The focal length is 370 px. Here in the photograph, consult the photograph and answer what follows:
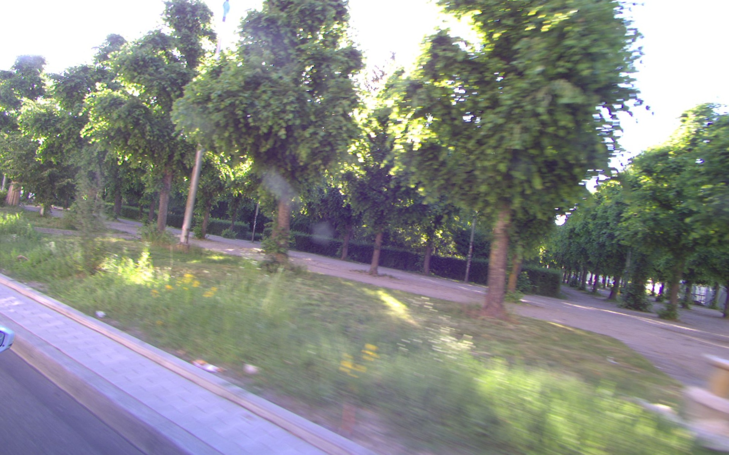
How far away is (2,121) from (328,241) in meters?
24.6

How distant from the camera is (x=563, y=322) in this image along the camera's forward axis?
10866mm

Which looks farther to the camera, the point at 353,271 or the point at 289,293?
the point at 353,271

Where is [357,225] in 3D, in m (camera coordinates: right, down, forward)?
(-0.61, -0.86, 27.69)

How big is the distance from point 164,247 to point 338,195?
12.4m

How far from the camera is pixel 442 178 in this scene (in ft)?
28.9

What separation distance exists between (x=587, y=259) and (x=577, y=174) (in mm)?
32609

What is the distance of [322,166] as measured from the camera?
9.70 metres

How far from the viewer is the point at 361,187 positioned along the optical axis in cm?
1725

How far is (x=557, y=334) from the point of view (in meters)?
7.75

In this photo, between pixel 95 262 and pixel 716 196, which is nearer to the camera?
pixel 95 262

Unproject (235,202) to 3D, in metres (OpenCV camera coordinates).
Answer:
(-12.31, -3.16, 35.18)

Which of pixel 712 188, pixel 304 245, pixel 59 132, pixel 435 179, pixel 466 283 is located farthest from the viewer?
pixel 304 245

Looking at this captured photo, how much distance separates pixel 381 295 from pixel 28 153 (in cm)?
2434

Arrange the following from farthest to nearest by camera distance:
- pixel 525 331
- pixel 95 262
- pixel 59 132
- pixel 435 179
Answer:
pixel 59 132 → pixel 435 179 → pixel 525 331 → pixel 95 262

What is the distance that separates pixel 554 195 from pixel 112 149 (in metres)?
15.2

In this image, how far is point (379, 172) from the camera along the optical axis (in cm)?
1754

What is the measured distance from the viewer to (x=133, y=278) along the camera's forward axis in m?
6.34

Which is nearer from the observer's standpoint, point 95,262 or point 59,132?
point 95,262

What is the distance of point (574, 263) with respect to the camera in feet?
158

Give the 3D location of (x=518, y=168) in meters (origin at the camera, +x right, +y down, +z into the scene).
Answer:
(3.07, -1.35, 7.54)

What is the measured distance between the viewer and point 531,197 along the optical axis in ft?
26.9

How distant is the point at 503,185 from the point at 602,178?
2.40m
